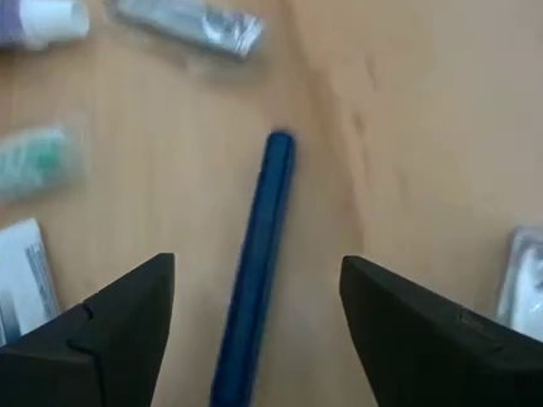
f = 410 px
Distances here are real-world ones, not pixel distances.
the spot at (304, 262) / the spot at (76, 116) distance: 10.6 centimetres
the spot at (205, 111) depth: 15.2 centimetres
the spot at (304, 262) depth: 12.8 centimetres
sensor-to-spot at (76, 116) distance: 15.6 centimetres
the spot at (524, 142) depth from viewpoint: 13.7 centimetres
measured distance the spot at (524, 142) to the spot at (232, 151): 9.3 centimetres
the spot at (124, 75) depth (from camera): 16.2 centimetres
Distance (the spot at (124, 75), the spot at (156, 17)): 2.7 centimetres
